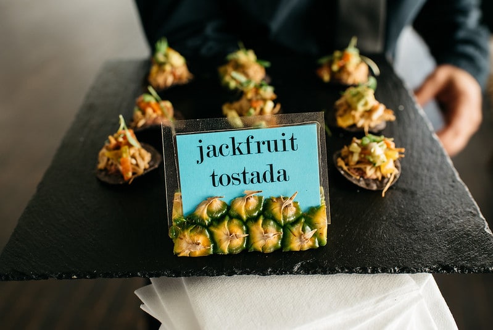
The teal blue sign card at <247, 158> length? Reply in plain English. Roughly 0.097 m at its longest.
Is the tostada appetizer at <370, 162> more than 0.023 m in width? Yes.
Need the microgreen garnish at <128, 133>'s length. Reply in plain English. Looks like 0.026 m.
Who is nearer to the camera, the microgreen garnish at <128, 133> or the pineapple skin slice at <318, 223>? Reply in plain English. Should be the pineapple skin slice.
What's the z-distance of the teal blue sign card at <247, 158> from the camera? Reply in plain English. The teal blue sign card at <247, 158> sits about 0.435 m away.
For this image, determine the depth of the tostada appetizer at <370, 162>. Reply in plain English. 0.506 m or so.
